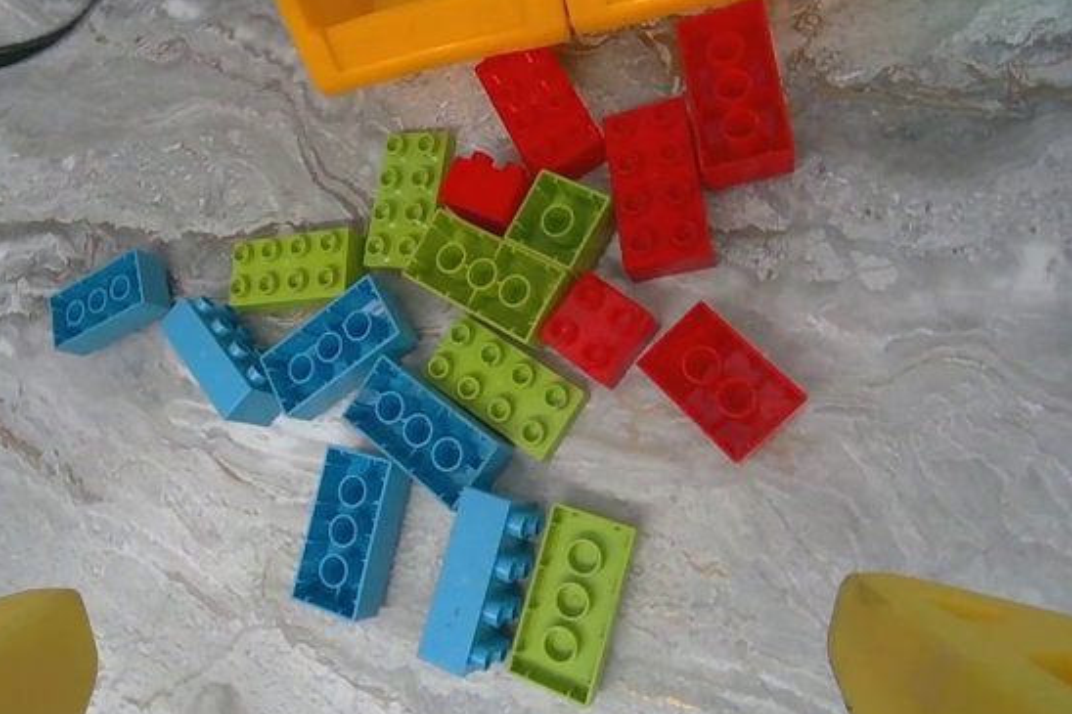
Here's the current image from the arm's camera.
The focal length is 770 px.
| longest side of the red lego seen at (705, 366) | 5cm. |
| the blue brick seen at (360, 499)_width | 4cm. |
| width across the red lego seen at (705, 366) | 3cm. |
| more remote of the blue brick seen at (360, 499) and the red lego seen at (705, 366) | The blue brick. |
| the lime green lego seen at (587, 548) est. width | 3cm. |
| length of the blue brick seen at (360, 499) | 6cm. |
